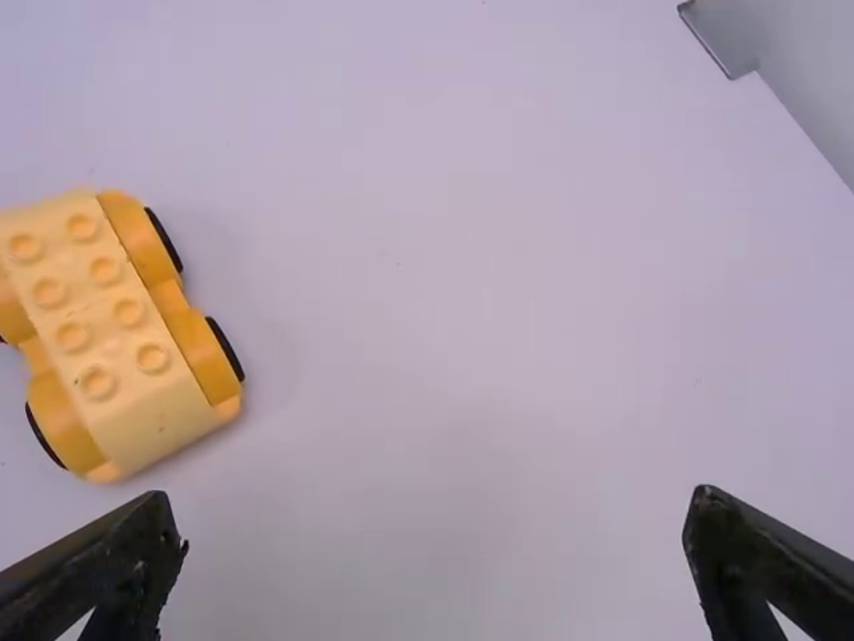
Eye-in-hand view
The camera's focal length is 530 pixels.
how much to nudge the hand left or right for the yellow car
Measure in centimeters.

left by 9.7

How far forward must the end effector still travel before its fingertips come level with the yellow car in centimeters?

6.8

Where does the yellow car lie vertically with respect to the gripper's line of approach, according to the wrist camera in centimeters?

up by 0.3

